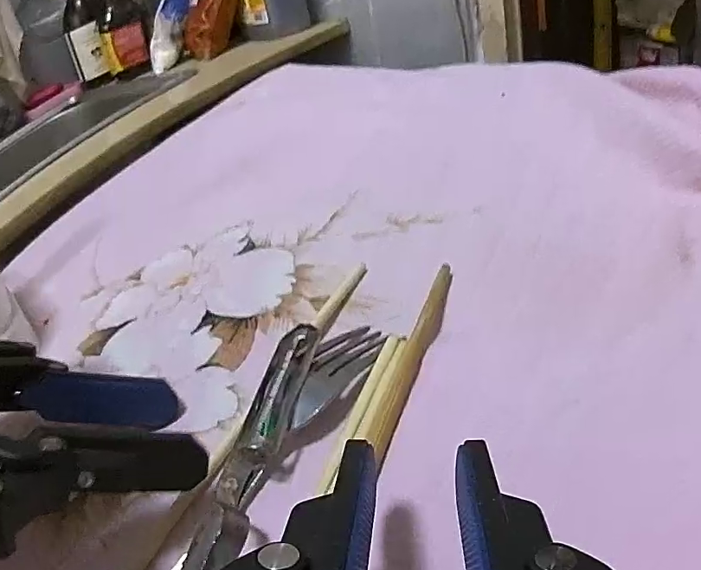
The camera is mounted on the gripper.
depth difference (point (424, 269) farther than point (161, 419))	42mm.
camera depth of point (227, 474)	162mm.
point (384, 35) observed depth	755mm.
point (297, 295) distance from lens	235mm.
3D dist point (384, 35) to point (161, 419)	723mm.
